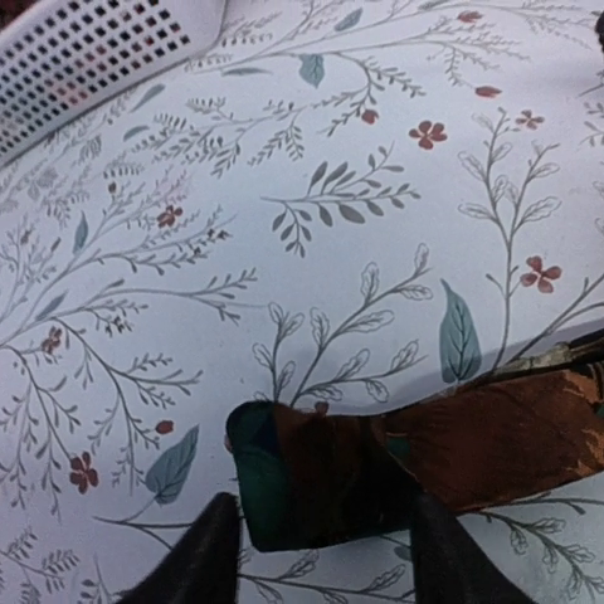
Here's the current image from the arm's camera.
Checking: how far is the white basket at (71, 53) from my camera right now? No need to be exact. About 22 cm.
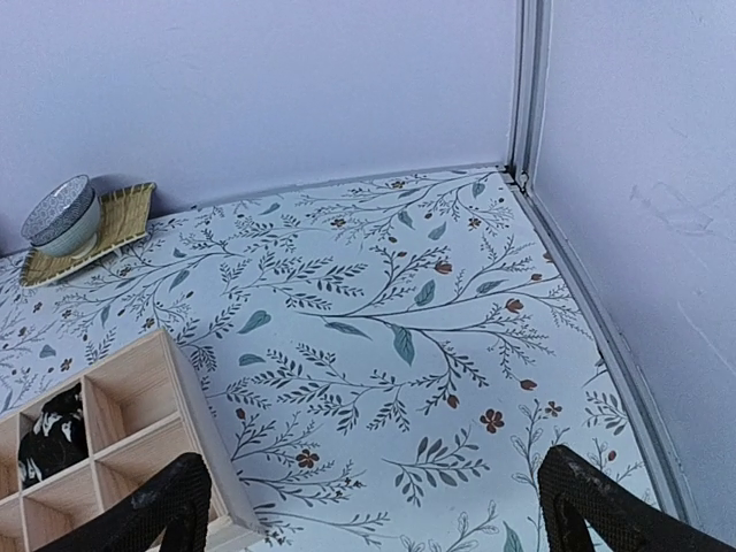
Checking: how far is the wooden box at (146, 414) from my camera right now? No need to be exact. About 27 cm.
